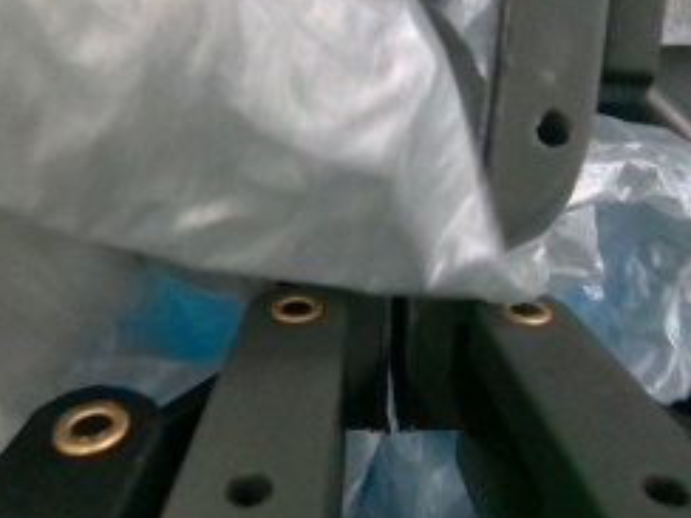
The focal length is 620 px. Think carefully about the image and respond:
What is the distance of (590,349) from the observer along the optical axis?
0.07m

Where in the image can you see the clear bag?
(92, 108)

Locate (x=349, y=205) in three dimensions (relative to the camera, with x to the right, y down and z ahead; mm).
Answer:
(1, -7, 78)

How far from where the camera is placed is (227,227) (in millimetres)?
80

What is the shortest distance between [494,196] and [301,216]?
0.03 meters

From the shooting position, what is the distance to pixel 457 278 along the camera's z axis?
3.18 inches

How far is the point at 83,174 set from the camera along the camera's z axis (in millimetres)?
76

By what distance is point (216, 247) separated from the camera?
0.08 metres

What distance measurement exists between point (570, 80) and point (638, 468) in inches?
1.86

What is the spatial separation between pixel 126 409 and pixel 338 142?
38mm

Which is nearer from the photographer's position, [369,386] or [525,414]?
[525,414]

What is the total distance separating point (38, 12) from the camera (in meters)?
0.07

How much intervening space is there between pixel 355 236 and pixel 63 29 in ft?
0.14

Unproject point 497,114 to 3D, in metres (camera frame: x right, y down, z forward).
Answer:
(0.020, -0.019, 0.079)

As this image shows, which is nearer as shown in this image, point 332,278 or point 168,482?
point 168,482

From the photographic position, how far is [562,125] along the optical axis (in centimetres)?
8.0

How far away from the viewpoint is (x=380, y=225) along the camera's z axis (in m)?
0.08
